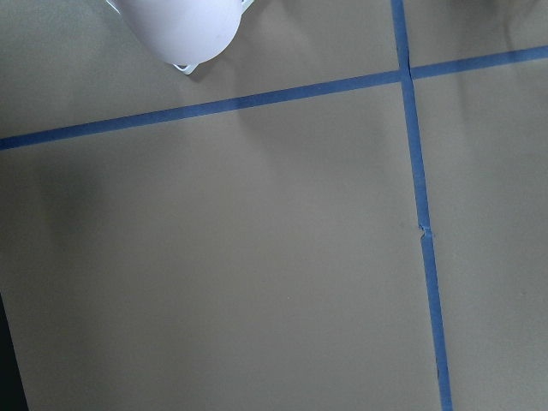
**Question:** Compute the depth of the spot at pixel (434,117) in camera coordinates. Tell me briefly.
**Answer:** Roughly 13.3 inches from the viewpoint.

**Question:** How much distance separates the camera from the spot at pixel (273,189)? Tell me briefly.
**Answer:** 13.8 inches.

**Question:** Give the depth of the spot at pixel (74,58) relative to the camera. Answer in a sentence.
**Answer:** Its depth is about 13.7 inches.

**Question:** Tell me the distance between the camera and the spot at pixel (132,304). Answer in a sentence.
**Answer:** It's about 14.5 inches away.

**Question:** depth from camera for the spot at pixel (463,56)
Tell me briefly.
**Answer:** Depth: 13.1 inches.

**Question:** How far does the spot at pixel (132,304) sit from the spot at pixel (434,117)? Tell me briefly.
**Answer:** About 12.4 inches.

**Question:** How far into the scene is the spot at pixel (296,63), counting from the camera? Tell me briefly.
**Answer:** Roughly 13.4 inches.

**Question:** What distance separates the spot at pixel (111,151) from the camera? Tell me briefly.
**Answer:** 14.0 inches.

